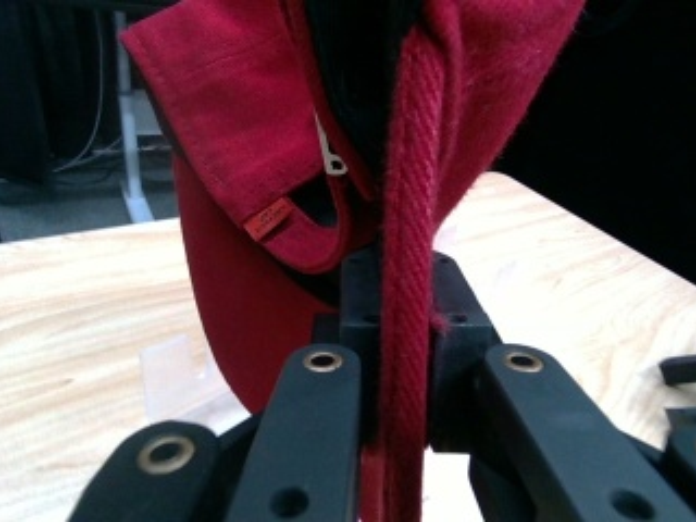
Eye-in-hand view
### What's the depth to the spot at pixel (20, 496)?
Around 0.244 m.

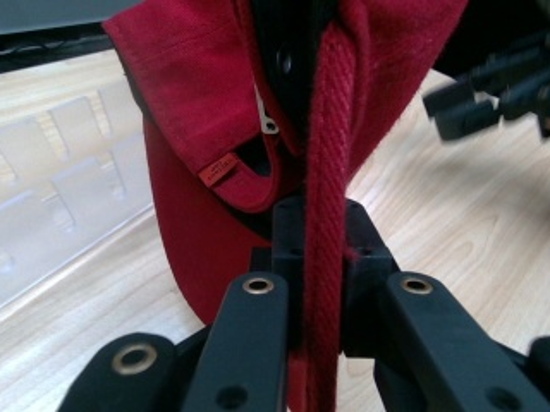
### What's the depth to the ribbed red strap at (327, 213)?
Around 0.069 m.

